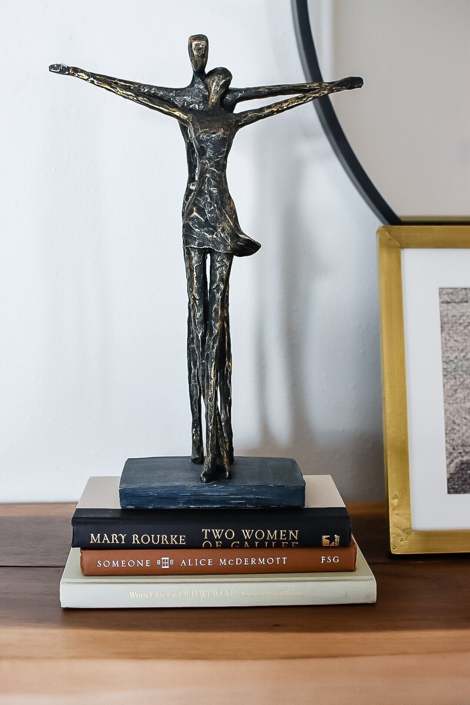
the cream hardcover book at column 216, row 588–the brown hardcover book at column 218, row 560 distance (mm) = 23
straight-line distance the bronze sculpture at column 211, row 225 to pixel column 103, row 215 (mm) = 198
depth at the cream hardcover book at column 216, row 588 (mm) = 617
